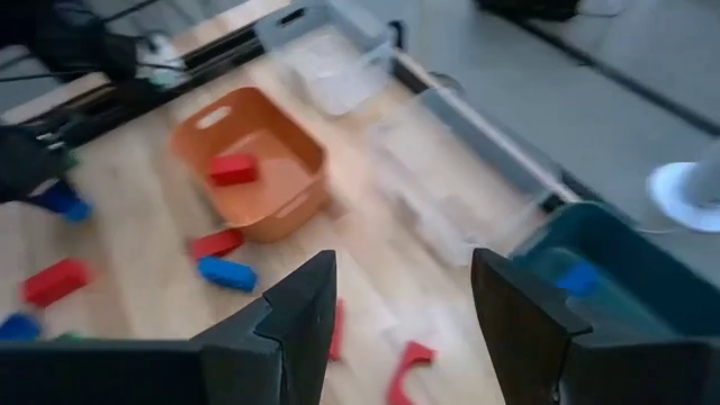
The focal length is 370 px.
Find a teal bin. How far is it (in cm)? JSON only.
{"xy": [641, 297], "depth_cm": 37.5}
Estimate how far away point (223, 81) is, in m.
0.642
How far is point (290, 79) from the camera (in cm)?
60.8
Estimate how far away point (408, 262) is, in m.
0.435
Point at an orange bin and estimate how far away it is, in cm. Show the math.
Position in the image: (241, 124)
Edge pixels: (210, 197), (301, 128)
Size in pixels = √((301 - 210)² + (197 - 128)²) = 114 px
Physical size ≈ 16.1 cm
Distance from the camera = focal length × physical size / size in pixels = 370 × 16.1 / 114 = 52.3 cm
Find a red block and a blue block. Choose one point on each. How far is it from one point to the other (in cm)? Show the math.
Red block: at (63, 277), depth ≈ 44.0 cm
Blue block: at (231, 275), depth ≈ 41.6 cm
Difference in the image plane ≈ 21.5 cm
Depth difference = 44.0 - 41.6 = 2.4 cm
Straight-line distance = √(difference in the image plane² + depth difference²) = √(21.5² + 2.4²) = 21.6 cm
